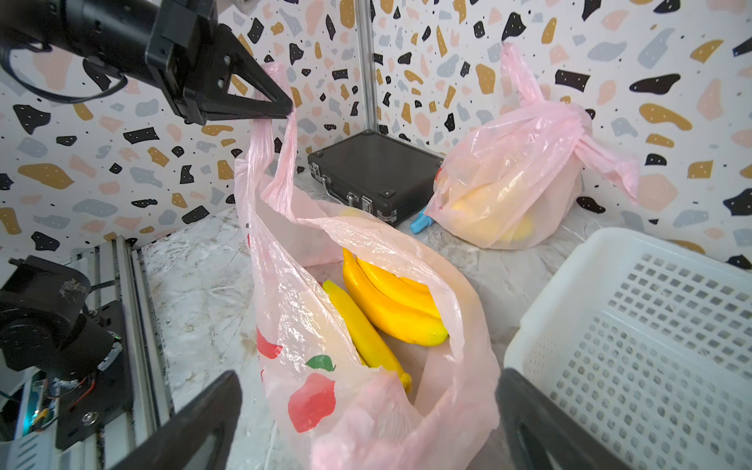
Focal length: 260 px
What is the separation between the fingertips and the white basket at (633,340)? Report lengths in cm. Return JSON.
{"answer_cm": 39.6}

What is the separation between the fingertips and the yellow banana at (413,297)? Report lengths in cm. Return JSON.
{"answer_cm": 24.7}

